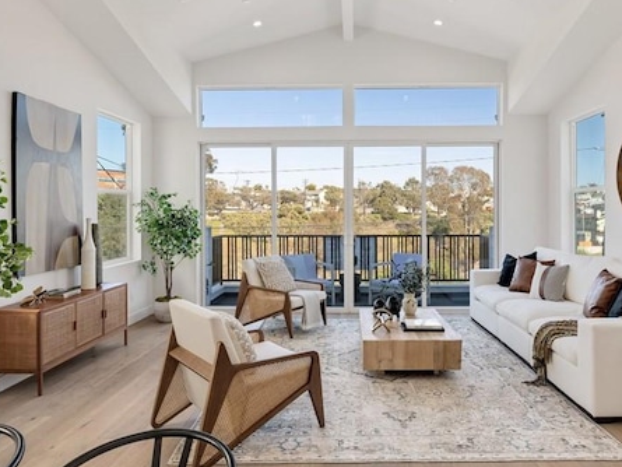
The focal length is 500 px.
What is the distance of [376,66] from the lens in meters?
6.19

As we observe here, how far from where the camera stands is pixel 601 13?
4.05m

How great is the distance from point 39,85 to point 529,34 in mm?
4817

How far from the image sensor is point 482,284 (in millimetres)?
5692

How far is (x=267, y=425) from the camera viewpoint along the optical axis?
3.13 metres

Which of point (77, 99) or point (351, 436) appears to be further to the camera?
point (77, 99)

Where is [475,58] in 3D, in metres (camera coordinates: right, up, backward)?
(2.11, 2.24, -6.11)

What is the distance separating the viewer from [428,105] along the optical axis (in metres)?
6.26

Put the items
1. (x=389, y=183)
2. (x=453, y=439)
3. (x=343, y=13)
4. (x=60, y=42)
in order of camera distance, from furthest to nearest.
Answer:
(x=389, y=183) → (x=343, y=13) → (x=60, y=42) → (x=453, y=439)

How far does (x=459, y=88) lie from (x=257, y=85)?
2601 millimetres

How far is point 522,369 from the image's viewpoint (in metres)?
4.03

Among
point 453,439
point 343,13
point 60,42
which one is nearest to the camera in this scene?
point 453,439

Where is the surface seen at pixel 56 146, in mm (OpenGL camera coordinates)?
(-2186, 760, -4398)

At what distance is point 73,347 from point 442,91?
16.3 feet

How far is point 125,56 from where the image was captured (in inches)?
197

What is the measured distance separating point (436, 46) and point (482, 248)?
8.76ft

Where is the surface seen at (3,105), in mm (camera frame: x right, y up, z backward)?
(-2288, 961, -3818)

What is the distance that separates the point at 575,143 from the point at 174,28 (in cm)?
476

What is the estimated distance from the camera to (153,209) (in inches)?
247

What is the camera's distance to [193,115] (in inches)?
254

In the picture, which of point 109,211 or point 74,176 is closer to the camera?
point 74,176

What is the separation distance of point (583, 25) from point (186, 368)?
4.32 metres

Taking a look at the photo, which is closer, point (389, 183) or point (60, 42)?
point (60, 42)
